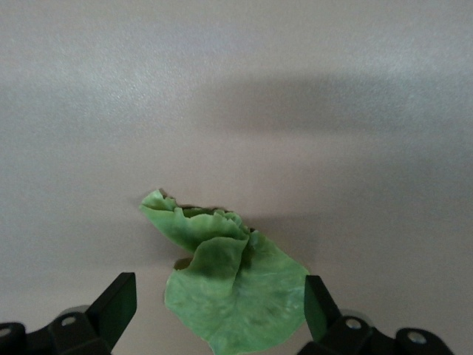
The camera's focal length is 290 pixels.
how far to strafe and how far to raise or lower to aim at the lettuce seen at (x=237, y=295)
Right 0.9 cm and down 2.1 cm.
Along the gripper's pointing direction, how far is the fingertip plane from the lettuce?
3.4 cm.
